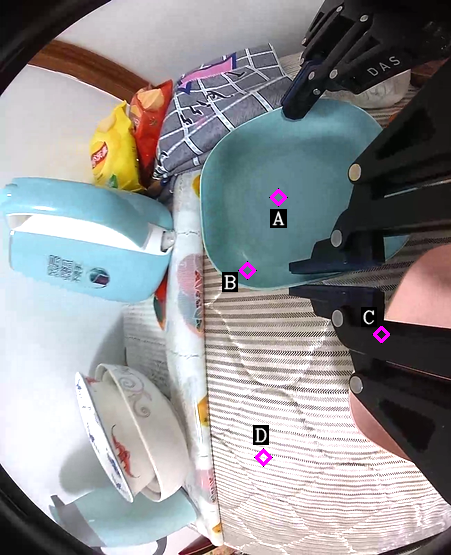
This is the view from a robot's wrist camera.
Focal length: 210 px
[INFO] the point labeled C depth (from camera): 5.4 cm
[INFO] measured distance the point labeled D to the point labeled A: 24.2 cm
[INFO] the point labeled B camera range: 14.1 cm
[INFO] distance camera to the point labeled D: 16.1 cm
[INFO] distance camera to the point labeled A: 15.0 cm
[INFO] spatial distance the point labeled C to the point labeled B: 9.9 cm
